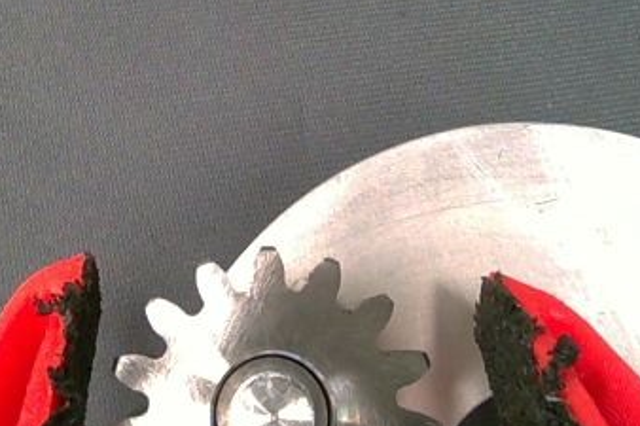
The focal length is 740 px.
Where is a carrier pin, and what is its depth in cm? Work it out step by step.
Location: (275, 421)
Edge pixels: (213, 416), (330, 416)
Apparent size = 330 - 213 = 117 px
Physical size ≈ 1.3 cm
Depth = focal length * physical size / apparent size = 740 * 1.3 / 117 = 8.2 cm
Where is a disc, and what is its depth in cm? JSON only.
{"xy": [512, 214], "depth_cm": 12.2}
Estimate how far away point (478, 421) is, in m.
0.115
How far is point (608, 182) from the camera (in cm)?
12.4
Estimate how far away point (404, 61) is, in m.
0.139
